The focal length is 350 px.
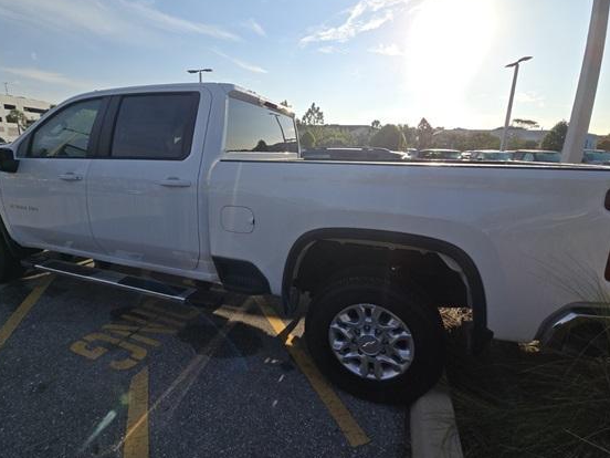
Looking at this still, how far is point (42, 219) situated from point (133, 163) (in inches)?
55.6

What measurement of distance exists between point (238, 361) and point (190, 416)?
0.64 m

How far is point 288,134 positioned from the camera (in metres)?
4.23

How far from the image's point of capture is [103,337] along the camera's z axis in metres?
3.08

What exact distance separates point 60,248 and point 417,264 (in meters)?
3.52

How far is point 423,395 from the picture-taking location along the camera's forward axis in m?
2.40

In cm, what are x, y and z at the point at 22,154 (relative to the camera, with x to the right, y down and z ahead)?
(-294, -78, 344)

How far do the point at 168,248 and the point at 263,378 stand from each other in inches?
50.7

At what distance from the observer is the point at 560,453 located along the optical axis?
1.86 m

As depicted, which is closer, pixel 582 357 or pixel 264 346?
pixel 582 357

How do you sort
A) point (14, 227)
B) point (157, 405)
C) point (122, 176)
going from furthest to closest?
point (14, 227), point (122, 176), point (157, 405)

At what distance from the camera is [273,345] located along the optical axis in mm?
3126

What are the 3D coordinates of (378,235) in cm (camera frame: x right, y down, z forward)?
(45, 3, 215)

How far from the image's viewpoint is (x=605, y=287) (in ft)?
6.29

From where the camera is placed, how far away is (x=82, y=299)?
148 inches

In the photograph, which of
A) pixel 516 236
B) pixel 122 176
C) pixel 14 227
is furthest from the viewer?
pixel 14 227

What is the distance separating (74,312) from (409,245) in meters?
3.36

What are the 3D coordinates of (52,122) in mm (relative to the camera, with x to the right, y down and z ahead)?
(-2581, -1091, 3377)

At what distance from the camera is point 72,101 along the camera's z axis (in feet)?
10.7

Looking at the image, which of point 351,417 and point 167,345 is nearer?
point 351,417

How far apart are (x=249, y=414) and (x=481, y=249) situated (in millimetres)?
1765

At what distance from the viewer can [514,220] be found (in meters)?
1.92

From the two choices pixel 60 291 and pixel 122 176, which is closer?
pixel 122 176
